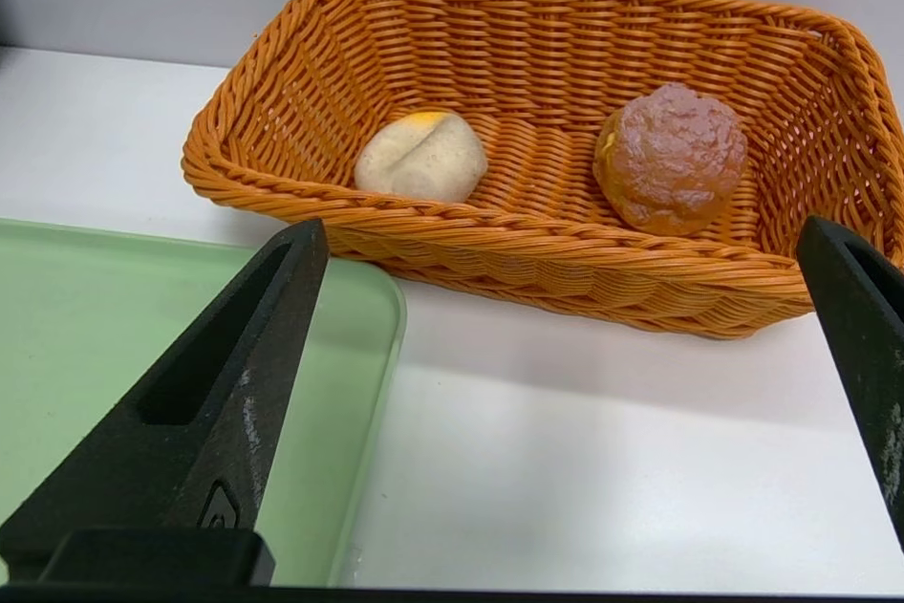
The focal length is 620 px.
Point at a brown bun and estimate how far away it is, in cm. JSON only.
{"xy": [669, 145], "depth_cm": 29.1}
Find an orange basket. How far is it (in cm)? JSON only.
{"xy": [525, 50], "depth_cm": 36.1}
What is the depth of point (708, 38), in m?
0.338
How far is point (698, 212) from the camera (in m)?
0.307
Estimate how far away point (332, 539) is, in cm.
24.1
